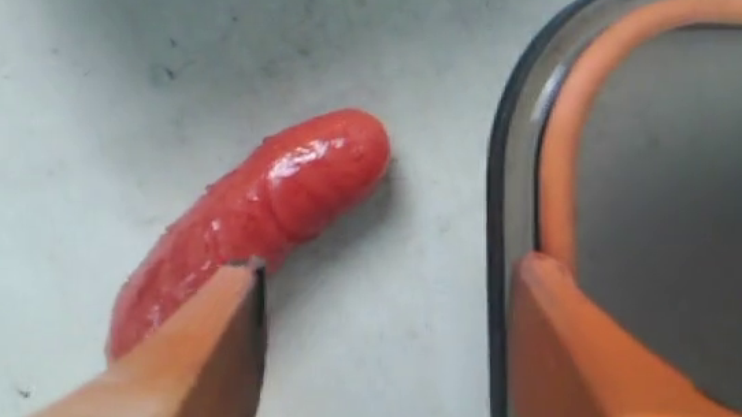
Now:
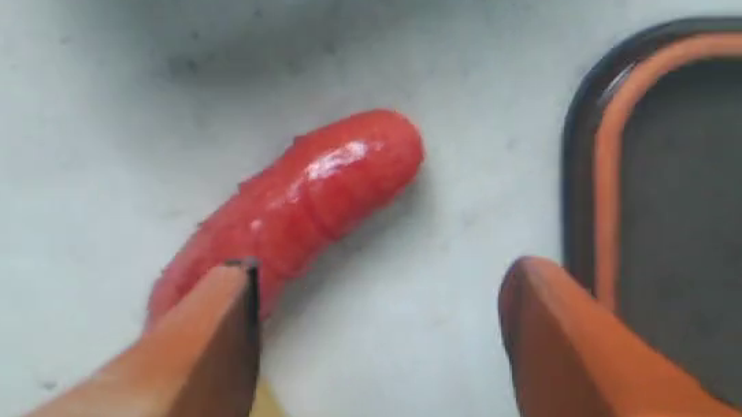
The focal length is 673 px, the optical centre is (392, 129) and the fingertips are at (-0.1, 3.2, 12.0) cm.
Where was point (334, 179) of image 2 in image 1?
[294, 177]
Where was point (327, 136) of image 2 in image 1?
[293, 134]
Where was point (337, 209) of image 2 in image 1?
[296, 208]
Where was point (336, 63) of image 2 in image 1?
[309, 66]
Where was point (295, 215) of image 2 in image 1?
[254, 214]
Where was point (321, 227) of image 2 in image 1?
[280, 228]
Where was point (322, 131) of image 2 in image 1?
[289, 131]
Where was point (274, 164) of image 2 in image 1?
[241, 165]
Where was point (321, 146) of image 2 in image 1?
[285, 145]
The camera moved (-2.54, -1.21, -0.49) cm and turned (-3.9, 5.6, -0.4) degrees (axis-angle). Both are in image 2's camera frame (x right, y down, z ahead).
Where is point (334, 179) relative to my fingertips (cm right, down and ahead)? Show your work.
Same point in image 1: (294, 177)
Lens distortion: small
Corrected for the turn = (294, 177) rotated by (3.9, -5.6, 0.4) degrees = (226, 131)
Parallax in x = 226 - 334 = -108 px
Pixels from centre = 226 - 392 = -166 px
Depth = (focal length × move right - pixels from centre × move ahead) / parallax = (673 × (-2.54) - (-166) × (-0.49)) / (-108) = (-1709.42 - 81.34) / (-108) = -1790.76 / (-108) = 16.6 cm
Right of the camera = (x - centre x) × depth / focal length = (334 - 392) × 16.6 / 673 = -1.4 cm
Down from the camera = (y - centre y) × depth / focal length = (179 - 129) × 16.6 / 673 = 1.2 cm
Offset = (right, down, depth) - fingertips = (-1.4, 1.2, 16.6) - (-0.1, 3.2, 12.0) = (-1.3, -2.0, 4.6) cm
Between the fingers? no
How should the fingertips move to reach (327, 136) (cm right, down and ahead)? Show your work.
Same point in image 1: (293, 134)
Lens distortion: small
Corrected for the turn = (293, 134) rotated by (3.9, -5.6, 0.4) degrees = (224, 87)
Parallax in x = 224 - 327 = -103 px
Pixels from centre = 224 - 392 = -168 px
Depth = (focal length × move right - pixels from centre × move ahead) / parallax = (673 × (-2.54) - (-168) × (-0.49)) / (-103) = (-1709.42 - 82.32) / (-103) = -1791.74 / (-103) = 17.4 cm
Right of the camera = (x - centre x) × depth / focal length = (327 - 392) × 17.4 / 673 = -1.7 cm
Down from the camera = (y - centre y) × depth / focal length = (136 - 129) × 17.4 / 673 = 0.2 cm
Offset = (right, down, depth) - fingertips = (-1.7, 0.2, 17.4) - (-0.1, 3.2, 12.0) = (-1.6, -3.0, 5.4) cm
Between the fingers? no
